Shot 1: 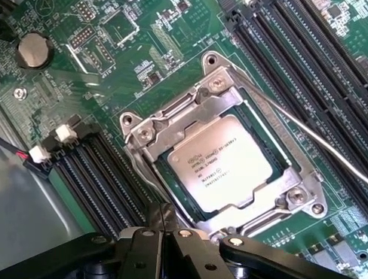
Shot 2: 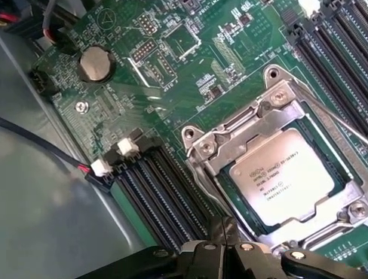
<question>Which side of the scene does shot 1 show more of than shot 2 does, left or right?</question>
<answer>right</answer>
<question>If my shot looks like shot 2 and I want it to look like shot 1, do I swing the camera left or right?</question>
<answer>right</answer>
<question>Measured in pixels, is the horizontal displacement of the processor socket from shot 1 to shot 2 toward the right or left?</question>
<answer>right</answer>
